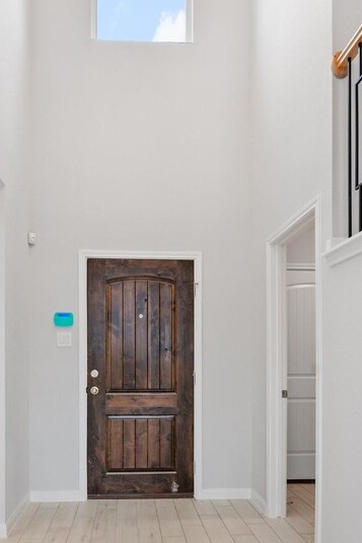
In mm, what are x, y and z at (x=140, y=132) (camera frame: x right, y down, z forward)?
(-349, -1157, 5041)

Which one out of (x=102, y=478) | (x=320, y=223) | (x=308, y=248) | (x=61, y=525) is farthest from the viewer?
(x=308, y=248)

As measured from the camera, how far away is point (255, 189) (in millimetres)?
4937

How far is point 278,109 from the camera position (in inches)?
169

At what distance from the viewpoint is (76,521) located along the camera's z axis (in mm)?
3962

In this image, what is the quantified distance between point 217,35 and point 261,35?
0.50m

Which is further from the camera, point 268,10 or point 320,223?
point 268,10

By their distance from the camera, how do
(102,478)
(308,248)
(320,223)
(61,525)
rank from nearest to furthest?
(320,223)
(61,525)
(102,478)
(308,248)

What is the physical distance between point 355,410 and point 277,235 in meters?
1.75

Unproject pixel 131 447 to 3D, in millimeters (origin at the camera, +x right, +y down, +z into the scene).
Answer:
(-420, 1488, 4686)

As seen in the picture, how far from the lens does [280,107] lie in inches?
167

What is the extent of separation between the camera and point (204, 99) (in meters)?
5.15

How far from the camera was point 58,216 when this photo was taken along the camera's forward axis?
4869 mm

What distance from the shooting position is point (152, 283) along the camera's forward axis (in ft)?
16.1

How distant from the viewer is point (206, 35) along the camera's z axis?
524cm

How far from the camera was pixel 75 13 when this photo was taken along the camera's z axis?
514 centimetres

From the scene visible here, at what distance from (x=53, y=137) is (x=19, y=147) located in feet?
1.98

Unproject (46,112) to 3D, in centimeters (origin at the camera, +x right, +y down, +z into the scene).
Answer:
(-114, -131, 498)

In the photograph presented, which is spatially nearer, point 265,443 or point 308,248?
point 265,443

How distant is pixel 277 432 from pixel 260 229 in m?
1.61

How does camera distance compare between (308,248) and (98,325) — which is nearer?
(98,325)

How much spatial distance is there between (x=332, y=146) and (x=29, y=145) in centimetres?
264

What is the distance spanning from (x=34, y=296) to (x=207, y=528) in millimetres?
2309
